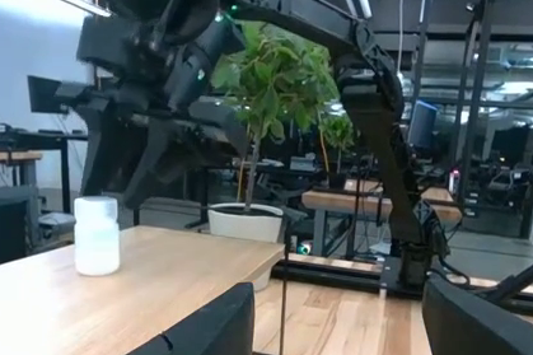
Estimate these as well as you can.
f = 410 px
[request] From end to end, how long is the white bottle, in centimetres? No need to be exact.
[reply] 6 cm
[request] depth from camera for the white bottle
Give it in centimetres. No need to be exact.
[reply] 32 cm
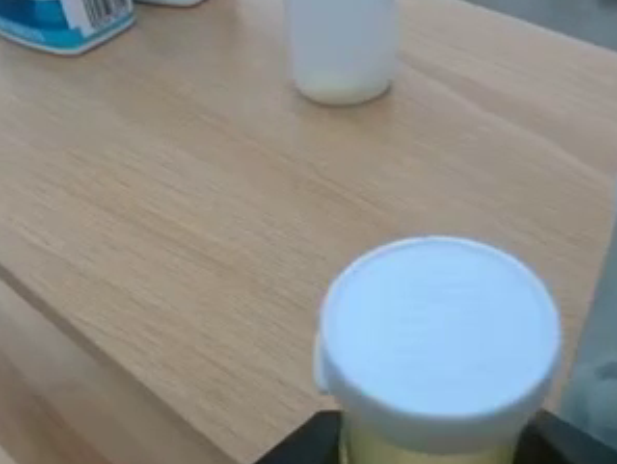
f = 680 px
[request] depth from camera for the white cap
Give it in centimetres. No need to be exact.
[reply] 9 cm
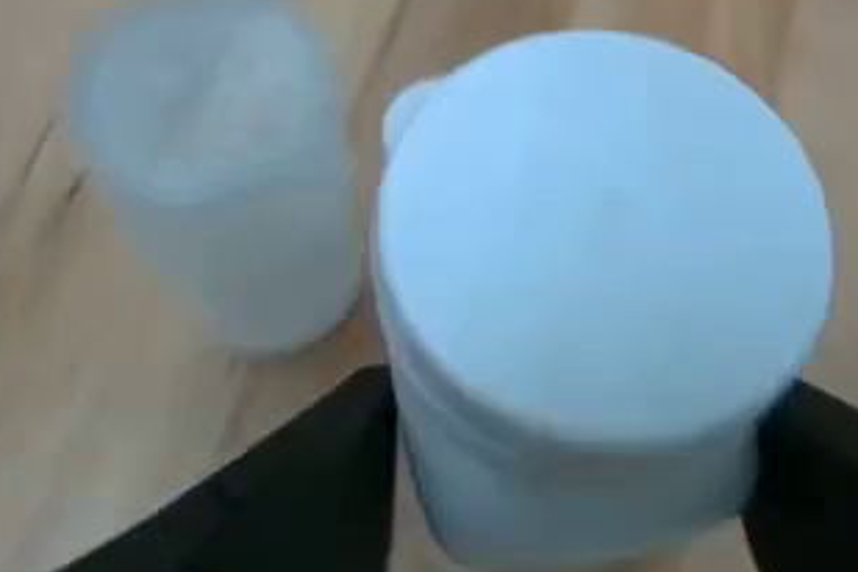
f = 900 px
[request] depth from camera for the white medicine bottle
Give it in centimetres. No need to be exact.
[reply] 8 cm
